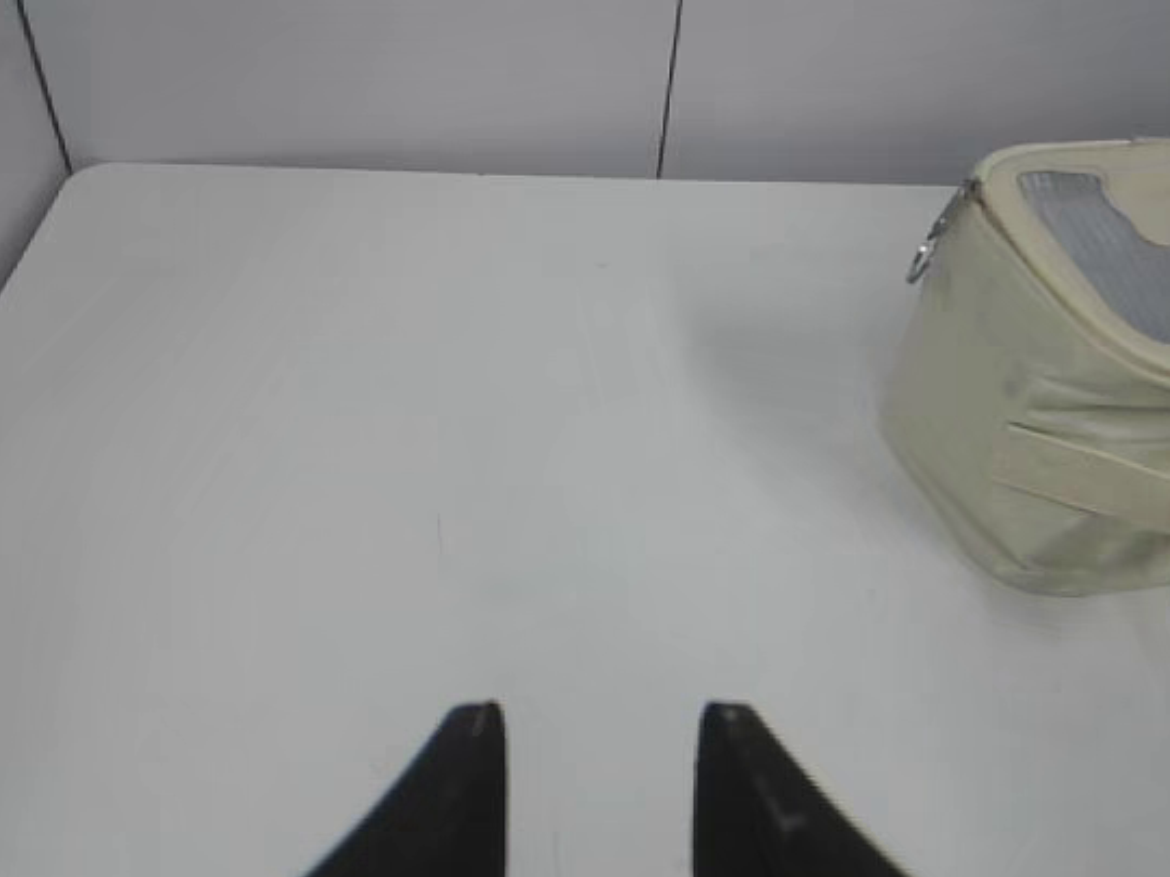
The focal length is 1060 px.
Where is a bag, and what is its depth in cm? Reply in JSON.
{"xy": [1080, 395], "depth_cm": 39.9}
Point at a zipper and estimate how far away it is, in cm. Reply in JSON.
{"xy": [969, 189], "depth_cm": 45.4}
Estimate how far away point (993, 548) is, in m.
0.472
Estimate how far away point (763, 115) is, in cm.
72.5
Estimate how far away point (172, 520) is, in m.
0.473
